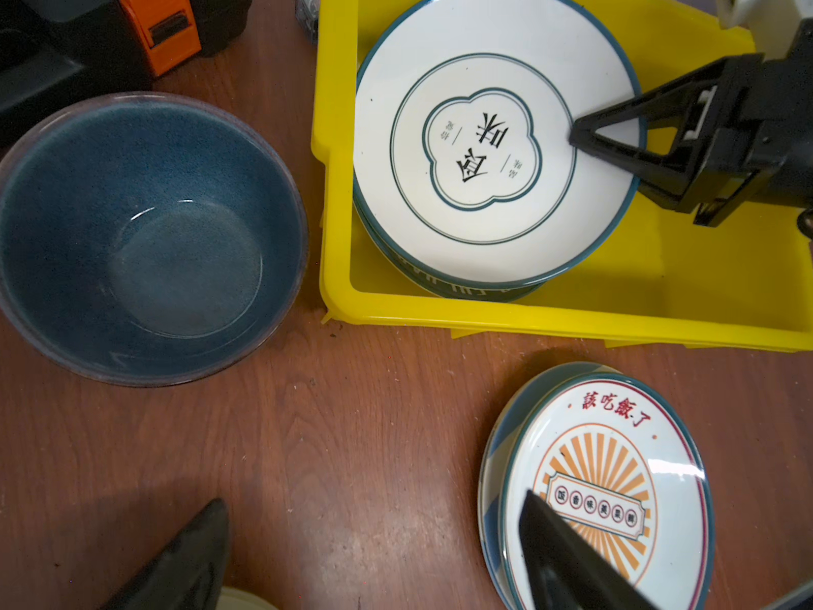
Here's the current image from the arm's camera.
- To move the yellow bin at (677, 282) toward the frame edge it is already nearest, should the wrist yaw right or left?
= left
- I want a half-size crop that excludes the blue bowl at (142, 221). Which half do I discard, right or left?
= left
